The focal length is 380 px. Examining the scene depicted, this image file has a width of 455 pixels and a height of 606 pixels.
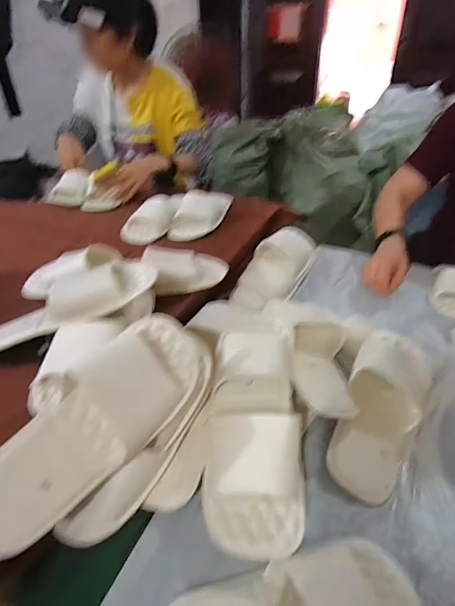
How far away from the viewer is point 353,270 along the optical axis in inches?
35.19

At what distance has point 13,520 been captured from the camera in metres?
0.36

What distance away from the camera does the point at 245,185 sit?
2.39 meters

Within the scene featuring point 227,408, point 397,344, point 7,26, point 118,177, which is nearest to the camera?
point 227,408

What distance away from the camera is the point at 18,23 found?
2085mm

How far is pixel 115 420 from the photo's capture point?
405mm

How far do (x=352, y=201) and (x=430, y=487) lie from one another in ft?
5.85

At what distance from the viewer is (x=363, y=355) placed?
603mm

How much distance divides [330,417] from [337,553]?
0.16 metres

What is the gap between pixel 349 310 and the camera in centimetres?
77.3

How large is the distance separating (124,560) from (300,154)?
2.02 m

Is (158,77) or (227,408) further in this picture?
(158,77)

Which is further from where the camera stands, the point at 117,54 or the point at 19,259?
the point at 117,54

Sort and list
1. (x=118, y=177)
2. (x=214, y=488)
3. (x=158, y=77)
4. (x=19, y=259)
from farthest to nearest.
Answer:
(x=158, y=77), (x=118, y=177), (x=19, y=259), (x=214, y=488)

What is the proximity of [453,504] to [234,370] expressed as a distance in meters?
0.30

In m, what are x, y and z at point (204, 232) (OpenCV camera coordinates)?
(-0.050, -0.155, 0.832)

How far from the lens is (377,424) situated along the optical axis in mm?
508

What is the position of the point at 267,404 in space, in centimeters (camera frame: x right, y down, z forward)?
(5.2, 12.9, 48.5)

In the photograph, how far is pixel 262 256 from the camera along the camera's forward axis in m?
0.82

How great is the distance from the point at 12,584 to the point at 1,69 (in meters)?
2.56

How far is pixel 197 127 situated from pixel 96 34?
349mm

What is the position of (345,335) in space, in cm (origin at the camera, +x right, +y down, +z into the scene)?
(19.1, 5.2, 61.8)

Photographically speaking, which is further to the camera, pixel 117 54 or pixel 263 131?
pixel 263 131
